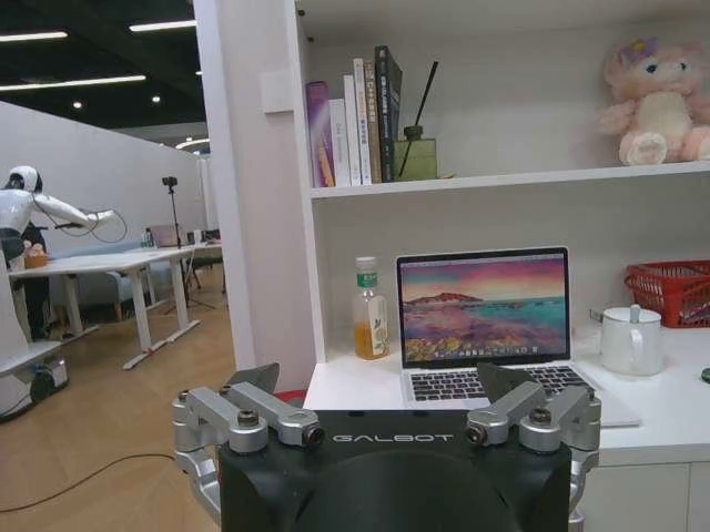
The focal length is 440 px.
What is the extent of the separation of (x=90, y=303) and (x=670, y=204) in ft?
15.951

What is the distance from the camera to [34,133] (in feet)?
13.310

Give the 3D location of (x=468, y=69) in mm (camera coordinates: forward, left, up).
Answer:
(1002, -256, 467)

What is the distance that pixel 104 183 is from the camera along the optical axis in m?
4.929

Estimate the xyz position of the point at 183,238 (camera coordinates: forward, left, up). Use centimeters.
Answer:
(489.6, 195.7, 36.6)

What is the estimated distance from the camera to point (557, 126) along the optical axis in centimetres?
101.9

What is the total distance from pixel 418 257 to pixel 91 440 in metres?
2.163

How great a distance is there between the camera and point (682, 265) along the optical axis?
105.2 cm

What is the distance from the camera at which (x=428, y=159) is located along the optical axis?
3.006 feet

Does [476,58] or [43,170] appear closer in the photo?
[476,58]

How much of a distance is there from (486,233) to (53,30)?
6.727m

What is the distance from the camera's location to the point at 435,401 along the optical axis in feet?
2.161

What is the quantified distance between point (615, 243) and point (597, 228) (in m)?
0.058

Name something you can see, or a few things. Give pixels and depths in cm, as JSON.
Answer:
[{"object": "white mug", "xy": [631, 338], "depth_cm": 70.6}]

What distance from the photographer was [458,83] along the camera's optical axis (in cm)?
100.8

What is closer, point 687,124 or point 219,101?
point 687,124

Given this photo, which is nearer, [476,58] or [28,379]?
[476,58]

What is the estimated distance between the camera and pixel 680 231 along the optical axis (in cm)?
105.2
